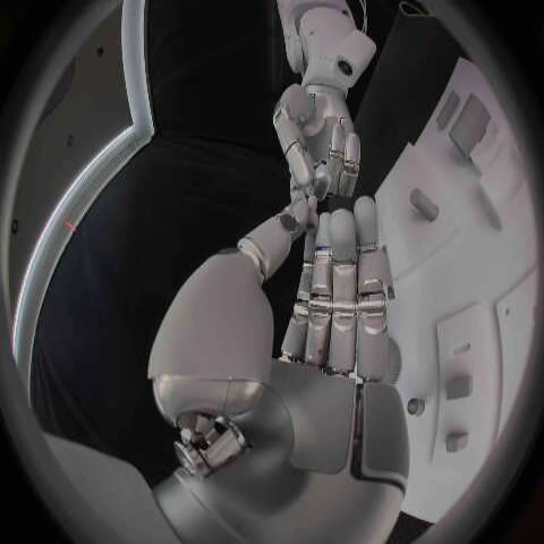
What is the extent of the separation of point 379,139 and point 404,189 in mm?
161

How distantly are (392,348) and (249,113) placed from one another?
1.208 m

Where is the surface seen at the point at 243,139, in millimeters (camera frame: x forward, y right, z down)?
(1027, -242, -826)

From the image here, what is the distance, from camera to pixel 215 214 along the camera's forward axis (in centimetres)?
86.0

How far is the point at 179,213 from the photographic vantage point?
81.1cm

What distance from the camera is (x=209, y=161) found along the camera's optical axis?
38.93 inches

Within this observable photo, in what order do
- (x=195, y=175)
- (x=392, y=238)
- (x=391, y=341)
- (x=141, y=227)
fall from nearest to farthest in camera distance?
(x=391, y=341)
(x=392, y=238)
(x=141, y=227)
(x=195, y=175)

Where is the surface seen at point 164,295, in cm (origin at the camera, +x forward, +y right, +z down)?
(59.1, -48.8, 8.1)

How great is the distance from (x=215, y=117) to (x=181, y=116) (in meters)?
0.317

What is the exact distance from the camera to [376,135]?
26.2cm

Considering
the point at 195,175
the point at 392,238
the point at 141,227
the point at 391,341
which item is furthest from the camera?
the point at 195,175

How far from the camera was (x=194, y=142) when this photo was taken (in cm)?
103.2

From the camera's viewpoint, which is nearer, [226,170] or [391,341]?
[391,341]

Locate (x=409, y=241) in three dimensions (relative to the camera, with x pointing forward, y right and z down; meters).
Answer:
(0.162, 0.184, -0.033)

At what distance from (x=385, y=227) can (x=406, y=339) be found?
15.2cm

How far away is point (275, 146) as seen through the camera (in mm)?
1031

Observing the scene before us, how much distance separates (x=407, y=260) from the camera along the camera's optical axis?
163 mm

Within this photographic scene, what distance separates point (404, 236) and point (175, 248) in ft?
3.020

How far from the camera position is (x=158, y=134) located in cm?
98.3

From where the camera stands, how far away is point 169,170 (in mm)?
902

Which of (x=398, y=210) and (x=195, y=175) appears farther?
(x=195, y=175)

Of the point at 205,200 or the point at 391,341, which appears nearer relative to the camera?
the point at 391,341

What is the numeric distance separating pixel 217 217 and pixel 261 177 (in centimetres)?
41.0
